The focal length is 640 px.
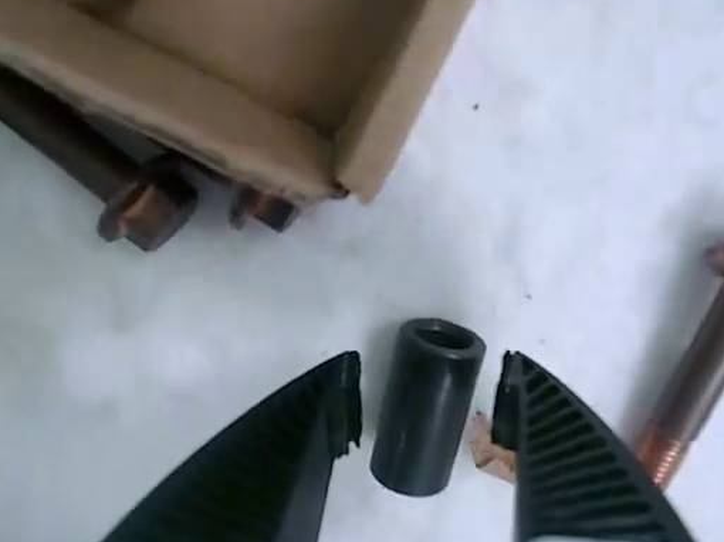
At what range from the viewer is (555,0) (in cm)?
13.0

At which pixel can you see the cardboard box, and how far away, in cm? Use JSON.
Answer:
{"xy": [399, 100], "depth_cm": 9.6}

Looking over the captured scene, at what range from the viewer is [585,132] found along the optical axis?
5.46 inches

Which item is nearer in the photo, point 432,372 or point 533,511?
point 533,511

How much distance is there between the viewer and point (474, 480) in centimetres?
16.3

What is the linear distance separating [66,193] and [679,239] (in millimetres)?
140

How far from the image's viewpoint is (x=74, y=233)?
0.15 metres

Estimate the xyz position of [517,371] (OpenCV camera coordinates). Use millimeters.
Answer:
(31, 20, 125)

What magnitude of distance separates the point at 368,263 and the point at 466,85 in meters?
0.05

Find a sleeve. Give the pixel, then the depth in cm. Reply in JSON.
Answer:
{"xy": [423, 417], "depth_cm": 13.6}

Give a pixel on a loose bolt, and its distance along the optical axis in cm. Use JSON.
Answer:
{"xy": [719, 354], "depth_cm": 13.6}

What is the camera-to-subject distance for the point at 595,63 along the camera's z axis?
0.437 ft

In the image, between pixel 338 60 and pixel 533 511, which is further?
pixel 338 60

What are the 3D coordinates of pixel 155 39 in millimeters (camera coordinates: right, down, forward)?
(-41, -46, 130)

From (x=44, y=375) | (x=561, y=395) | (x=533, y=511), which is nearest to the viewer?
(x=533, y=511)

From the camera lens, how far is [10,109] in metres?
0.13

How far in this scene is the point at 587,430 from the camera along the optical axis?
0.344 feet

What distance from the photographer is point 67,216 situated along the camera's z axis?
0.15 metres

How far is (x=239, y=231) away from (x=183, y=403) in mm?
47
